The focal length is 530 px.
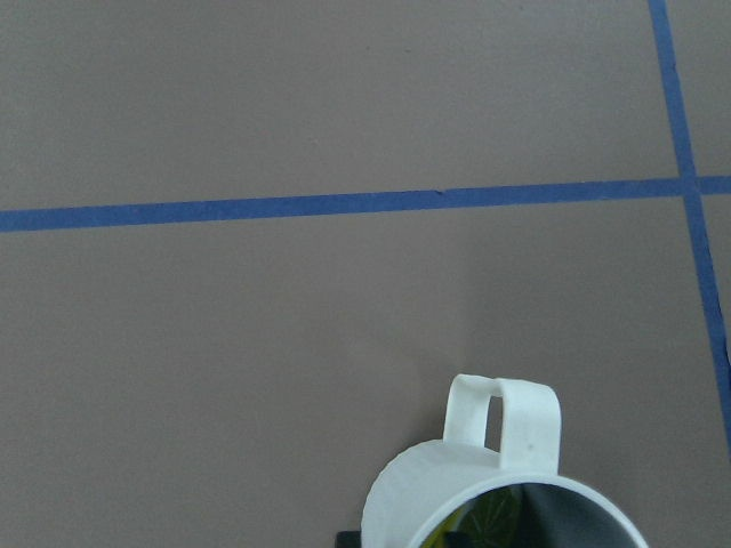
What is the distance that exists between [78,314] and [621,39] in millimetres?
312

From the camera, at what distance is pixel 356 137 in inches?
10.49

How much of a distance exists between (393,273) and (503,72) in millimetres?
123

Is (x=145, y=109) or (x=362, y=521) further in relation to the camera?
(x=145, y=109)

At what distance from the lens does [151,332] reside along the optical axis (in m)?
0.243

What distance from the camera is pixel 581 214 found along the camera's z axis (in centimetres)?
27.1

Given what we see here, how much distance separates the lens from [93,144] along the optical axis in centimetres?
25.4

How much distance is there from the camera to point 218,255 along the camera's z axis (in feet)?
0.823

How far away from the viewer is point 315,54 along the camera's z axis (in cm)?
27.1

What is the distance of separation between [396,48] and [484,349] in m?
0.161

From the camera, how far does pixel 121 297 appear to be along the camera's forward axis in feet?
0.800

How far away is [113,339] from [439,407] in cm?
15.3

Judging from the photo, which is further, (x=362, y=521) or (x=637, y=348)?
(x=637, y=348)

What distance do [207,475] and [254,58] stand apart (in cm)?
20.1

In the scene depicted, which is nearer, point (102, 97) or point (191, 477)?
point (191, 477)

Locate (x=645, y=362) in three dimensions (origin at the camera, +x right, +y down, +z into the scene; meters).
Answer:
(0.138, 0.042, 0.262)

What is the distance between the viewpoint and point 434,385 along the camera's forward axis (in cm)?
25.1

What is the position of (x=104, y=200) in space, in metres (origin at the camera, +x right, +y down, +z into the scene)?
(-0.123, -0.036, 0.250)

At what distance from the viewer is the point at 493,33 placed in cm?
28.3

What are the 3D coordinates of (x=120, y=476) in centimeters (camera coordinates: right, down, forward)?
(-10.8, 8.8, 23.2)
